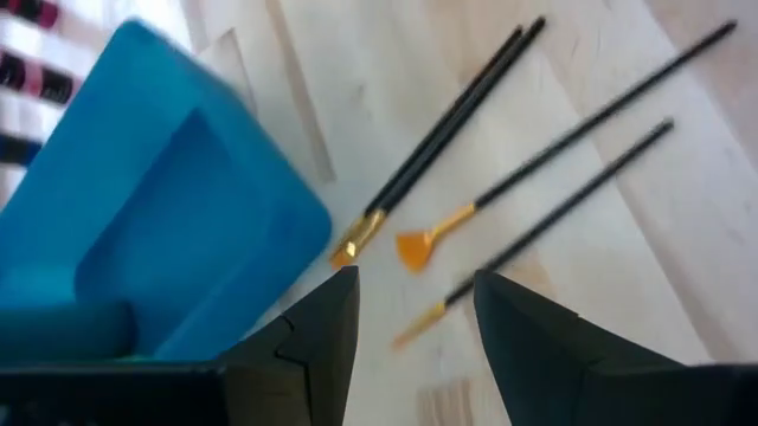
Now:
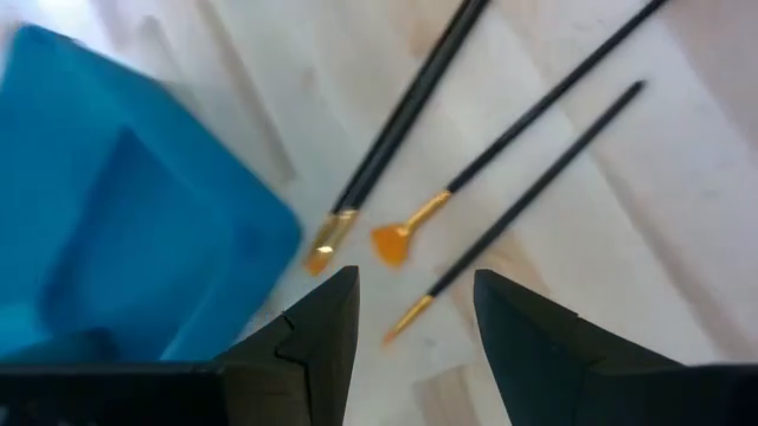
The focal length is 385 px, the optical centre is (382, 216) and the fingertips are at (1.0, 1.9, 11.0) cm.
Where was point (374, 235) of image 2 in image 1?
[399, 239]
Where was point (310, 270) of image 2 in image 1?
[334, 266]
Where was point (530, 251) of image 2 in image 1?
[549, 270]
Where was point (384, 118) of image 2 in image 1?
[424, 134]
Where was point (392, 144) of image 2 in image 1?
[429, 157]
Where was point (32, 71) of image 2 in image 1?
[126, 61]
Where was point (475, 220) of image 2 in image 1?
[498, 235]
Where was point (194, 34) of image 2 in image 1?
[264, 47]
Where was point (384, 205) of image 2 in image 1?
[413, 212]
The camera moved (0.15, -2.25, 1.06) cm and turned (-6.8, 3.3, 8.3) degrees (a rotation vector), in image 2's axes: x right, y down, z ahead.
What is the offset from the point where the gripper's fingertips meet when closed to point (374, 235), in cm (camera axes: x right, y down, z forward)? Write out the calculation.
Match in image 1: (399, 239)
Lens distortion: small
Without the rotation = (399, 239) rotated by (6.8, -3.3, -8.3) degrees = (377, 192)
Shift in y = 192 - 235 = -43 px
Pixels from centre = 192 - 216 = -24 px
Depth = (focal length * move down - pixels from centre * move ahead) / shift = (385 * (-2.25) - (-24) * 1.06) / (-43) = (-866.25 - (-25.44)) / (-43) = -840.81 / (-43) = 19.6 cm
Right of the camera = (x - centre x) * depth / focal length = (374 - 382) * 19.6 / 385 = -0.4 cm
Down from the camera = (y - centre y) * depth / focal length = (235 - 216) * 19.6 / 385 = 1.0 cm
Offset = (right, down, depth) - fingertips = (-0.4, 1.0, 19.6) - (1.0, 1.9, 11.0) = (-1.4, -0.9, 8.6) cm
Between the fingers? no
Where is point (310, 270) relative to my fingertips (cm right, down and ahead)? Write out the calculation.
Match in image 1: (334, 266)
Lens distortion: small
Without the rotation = (334, 266) rotated by (6.8, -3.3, -8.3) degrees = (316, 228)
Shift in y = 228 - 270 = -42 px
Pixels from centre = 228 - 216 = 12 px
Depth = (focal length * move down - pixels from centre * move ahead) / shift = (385 * (-2.25) - 12 * 1.06) / (-42) = (-866.25 - 12.72) / (-42) = -878.97 / (-42) = 20.9 cm
Right of the camera = (x - centre x) * depth / focal length = (310 - 382) * 20.9 / 385 = -3.9 cm
Down from the camera = (y - centre y) * depth / focal length = (270 - 216) * 20.9 / 385 = 2.9 cm
Offset = (right, down, depth) - fingertips = (-3.9, 2.9, 20.9) - (1.0, 1.9, 11.0) = (-4.9, 1.0, 9.9) cm
Between the fingers? no
